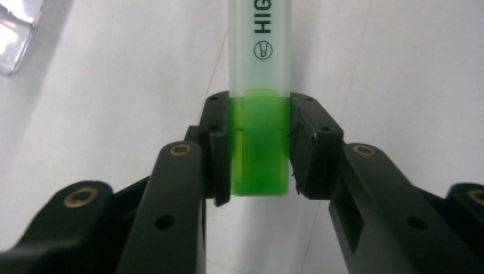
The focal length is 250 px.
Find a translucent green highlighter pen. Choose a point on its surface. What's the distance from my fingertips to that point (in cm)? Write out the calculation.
Where the fingertips would meet: pixel (253, 126), depth ~ 10.8 cm
Translucent green highlighter pen: pixel (259, 17), depth ~ 8.7 cm
Ahead = object depth - fingertip depth = 8.7 - 10.8 = -2.1 cm
Right of the fingertips ~ 0.1 cm
Down from the fingertips ~ -3.8 cm
Distance = sqrt(ahead**2 + right**2 + down**2) = sqrt((-2.1)**2 + 0.1**2 + (-3.8)**2) = 4.3 cm
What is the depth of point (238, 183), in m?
0.094
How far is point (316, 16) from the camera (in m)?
0.174
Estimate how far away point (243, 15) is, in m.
0.087
